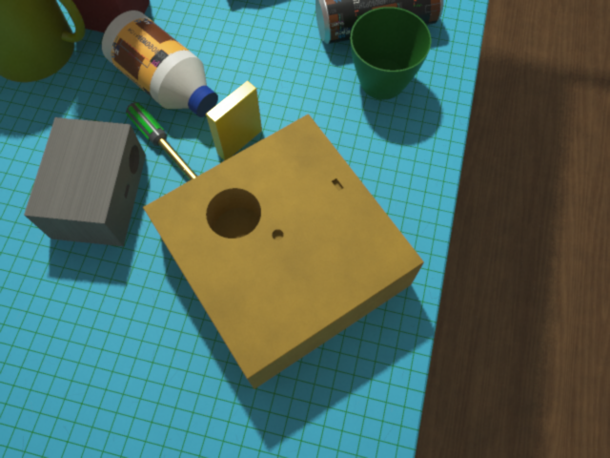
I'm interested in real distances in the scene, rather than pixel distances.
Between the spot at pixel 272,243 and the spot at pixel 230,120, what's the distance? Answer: About 13.5 cm
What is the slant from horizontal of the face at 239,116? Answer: About 90 degrees
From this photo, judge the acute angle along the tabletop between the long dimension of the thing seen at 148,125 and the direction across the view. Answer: About 50 degrees
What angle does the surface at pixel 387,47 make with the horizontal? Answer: About 74 degrees
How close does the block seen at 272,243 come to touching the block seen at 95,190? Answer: About 3.3 cm
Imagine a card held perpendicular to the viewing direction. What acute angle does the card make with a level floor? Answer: About 22 degrees
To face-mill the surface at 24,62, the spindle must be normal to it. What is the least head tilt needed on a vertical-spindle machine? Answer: About 89 degrees
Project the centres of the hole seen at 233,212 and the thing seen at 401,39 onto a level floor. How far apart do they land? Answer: About 23.9 cm
